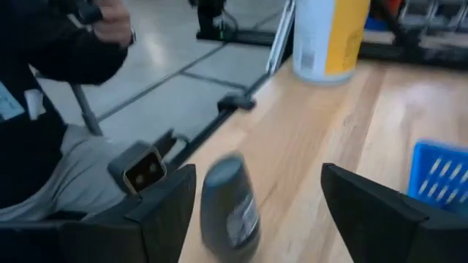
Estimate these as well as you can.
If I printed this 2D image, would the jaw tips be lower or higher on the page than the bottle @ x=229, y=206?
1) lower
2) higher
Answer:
2) higher
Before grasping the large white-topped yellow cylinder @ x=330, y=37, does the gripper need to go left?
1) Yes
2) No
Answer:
2) No
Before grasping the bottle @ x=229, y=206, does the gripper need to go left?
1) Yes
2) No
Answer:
1) Yes
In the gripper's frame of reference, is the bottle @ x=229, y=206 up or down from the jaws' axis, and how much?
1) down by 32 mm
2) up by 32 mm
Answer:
1) down by 32 mm
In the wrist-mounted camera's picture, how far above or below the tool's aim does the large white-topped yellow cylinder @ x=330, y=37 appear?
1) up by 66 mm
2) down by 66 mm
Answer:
1) up by 66 mm
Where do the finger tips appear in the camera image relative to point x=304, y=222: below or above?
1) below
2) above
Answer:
2) above
